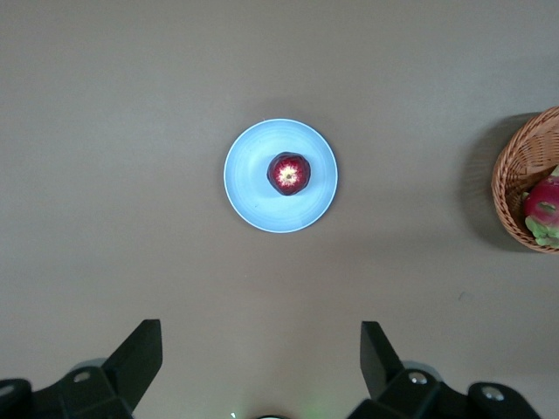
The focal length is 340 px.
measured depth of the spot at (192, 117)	23.7 inches
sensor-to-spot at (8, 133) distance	24.3 inches
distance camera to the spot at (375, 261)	25.1 inches
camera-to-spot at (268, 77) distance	23.1 inches
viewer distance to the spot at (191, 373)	27.2 inches
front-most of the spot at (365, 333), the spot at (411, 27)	the spot at (365, 333)
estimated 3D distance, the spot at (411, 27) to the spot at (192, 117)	16.0 inches
